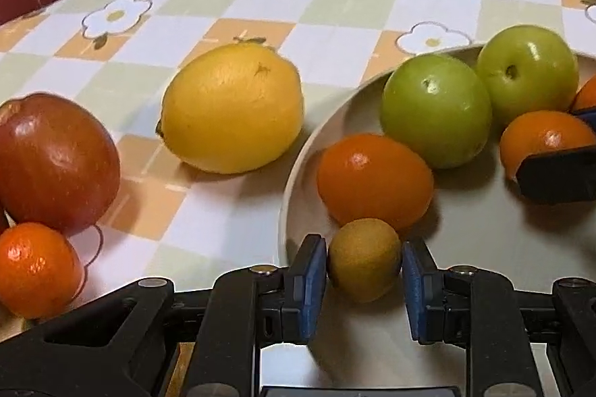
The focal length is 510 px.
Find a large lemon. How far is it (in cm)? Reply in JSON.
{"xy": [234, 106], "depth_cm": 19.3}
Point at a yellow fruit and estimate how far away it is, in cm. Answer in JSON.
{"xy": [365, 249], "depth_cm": 15.1}
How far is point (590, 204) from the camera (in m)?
0.198
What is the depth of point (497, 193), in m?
0.206
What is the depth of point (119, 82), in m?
0.282
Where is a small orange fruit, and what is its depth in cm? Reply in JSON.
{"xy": [35, 270], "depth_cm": 15.5}
